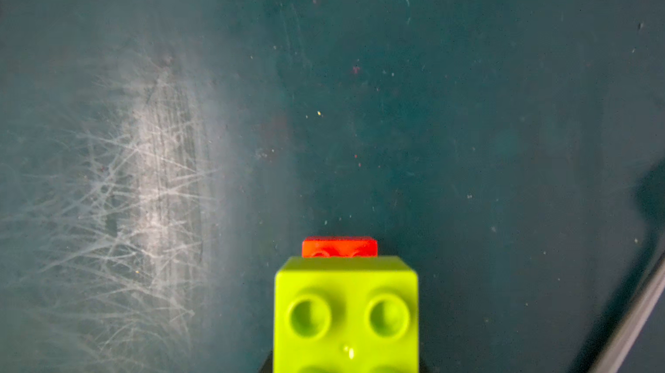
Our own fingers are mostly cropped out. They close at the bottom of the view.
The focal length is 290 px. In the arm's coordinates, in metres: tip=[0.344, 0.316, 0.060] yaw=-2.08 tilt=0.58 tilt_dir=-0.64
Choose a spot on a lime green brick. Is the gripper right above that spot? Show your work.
Lime green brick: at (345, 341)
Spot straight below the gripper: (336, 357)
Offset right in the picture: about -0.001 m
Offset up in the picture: about 0.017 m
Picture right, in the arm's axes = (cos(yaw), sin(yaw)) = (cos(-2.08), sin(-2.08)) = (-0.487, -0.873)
Picture up, in the arm's axes = (-sin(yaw), cos(yaw)) = (0.873, -0.487)
Move = offset right * picture right + offset up * picture up = -0.001 * (-0.487, -0.873) + 0.017 * (0.873, -0.487) = (0.015, -0.007) m
Goal = tip + move = (0.344, 0.316) + (0.015, -0.007) = (0.359, 0.309) m
Length of the move = sqrt(0.015^2 + (-0.007)^2) = 0.017 m
Lined up (within 0.02 m)? 0.017 < 0.02, so yes
